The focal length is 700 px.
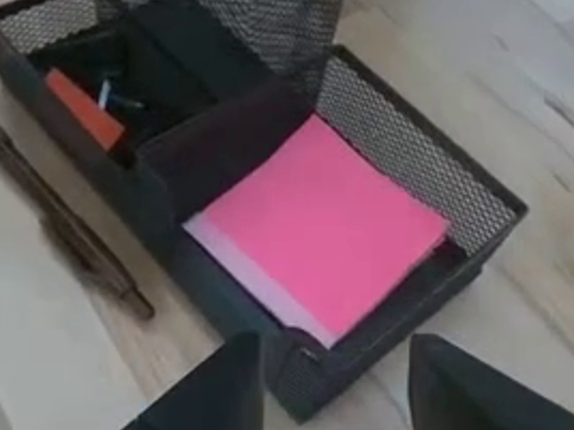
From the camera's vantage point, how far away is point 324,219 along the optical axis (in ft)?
0.937

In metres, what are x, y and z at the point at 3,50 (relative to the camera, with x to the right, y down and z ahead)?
(-0.120, -0.069, 0.294)

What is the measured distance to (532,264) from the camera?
30.9 centimetres

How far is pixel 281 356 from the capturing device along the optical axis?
0.245 m

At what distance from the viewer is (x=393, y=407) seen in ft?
0.853

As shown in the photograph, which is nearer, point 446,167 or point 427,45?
point 446,167

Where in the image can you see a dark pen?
[46, 195]

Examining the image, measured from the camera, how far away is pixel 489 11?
0.404 meters

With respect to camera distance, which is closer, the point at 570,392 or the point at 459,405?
the point at 459,405

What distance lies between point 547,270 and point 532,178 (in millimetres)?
51

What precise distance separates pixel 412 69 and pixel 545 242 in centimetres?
11.3

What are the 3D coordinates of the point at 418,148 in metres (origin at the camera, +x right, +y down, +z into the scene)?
(0.053, -0.027, 0.285)

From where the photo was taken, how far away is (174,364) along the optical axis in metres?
0.254

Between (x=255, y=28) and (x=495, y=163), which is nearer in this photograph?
(x=255, y=28)

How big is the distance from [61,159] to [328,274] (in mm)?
125

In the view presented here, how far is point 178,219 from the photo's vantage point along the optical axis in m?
0.277

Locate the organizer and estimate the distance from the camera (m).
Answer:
[230,131], 0.273 m

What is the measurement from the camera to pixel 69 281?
26.6 cm

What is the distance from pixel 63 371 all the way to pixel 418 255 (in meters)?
0.142
